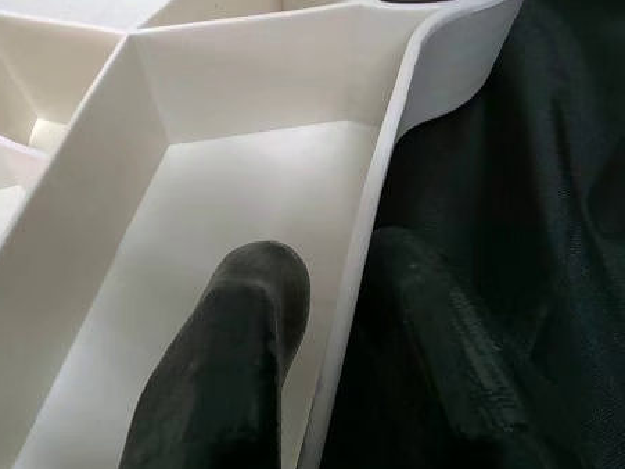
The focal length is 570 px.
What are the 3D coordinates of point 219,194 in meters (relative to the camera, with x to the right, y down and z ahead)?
(-0.025, -0.010, 0.148)

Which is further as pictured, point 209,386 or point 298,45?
point 298,45

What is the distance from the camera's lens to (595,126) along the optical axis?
14.4 cm

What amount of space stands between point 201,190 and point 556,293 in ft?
0.293

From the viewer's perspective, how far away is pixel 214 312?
71mm

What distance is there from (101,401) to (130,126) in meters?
0.067

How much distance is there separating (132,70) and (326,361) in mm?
94

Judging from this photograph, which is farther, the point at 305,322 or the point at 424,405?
the point at 305,322

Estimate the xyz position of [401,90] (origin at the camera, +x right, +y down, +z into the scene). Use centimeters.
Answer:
(1.7, -2.7, 10.8)

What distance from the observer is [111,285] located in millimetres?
136

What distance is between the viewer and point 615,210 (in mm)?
130

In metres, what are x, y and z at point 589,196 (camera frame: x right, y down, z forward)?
(0.064, -0.009, 0.132)

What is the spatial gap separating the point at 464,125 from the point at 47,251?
0.355ft

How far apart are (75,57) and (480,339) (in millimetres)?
121

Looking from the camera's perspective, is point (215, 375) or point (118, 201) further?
point (118, 201)

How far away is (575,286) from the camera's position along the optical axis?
0.119 meters

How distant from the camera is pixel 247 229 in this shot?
142mm

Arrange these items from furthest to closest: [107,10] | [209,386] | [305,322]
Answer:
[107,10] > [305,322] > [209,386]

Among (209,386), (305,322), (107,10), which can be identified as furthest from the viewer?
(107,10)

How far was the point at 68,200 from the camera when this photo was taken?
0.388ft

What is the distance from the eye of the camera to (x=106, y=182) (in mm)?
132

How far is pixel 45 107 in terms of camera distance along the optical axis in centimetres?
15.1

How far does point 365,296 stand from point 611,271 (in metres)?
0.065
